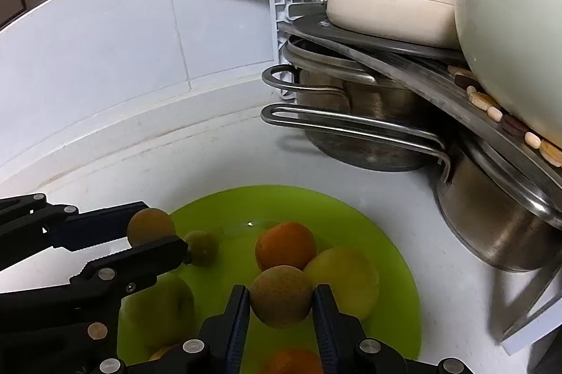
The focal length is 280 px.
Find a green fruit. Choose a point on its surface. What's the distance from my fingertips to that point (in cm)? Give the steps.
Where the fingertips would meet: at (283, 294), depth ~ 12.9 cm
Green fruit: at (351, 276), depth ~ 15.2 cm
Forward = object depth - fingertip depth = 15.2 - 12.9 = 2.3 cm
Right of the fingertips ~ 3.8 cm
Down from the fingertips ~ -0.3 cm
Total distance = sqrt(forward**2 + right**2 + down**2) = sqrt(2.3**2 + 3.8**2 + (-0.3)**2) = 4.5 cm
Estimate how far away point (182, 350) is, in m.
0.075
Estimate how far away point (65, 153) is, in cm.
31.1
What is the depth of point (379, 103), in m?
0.220
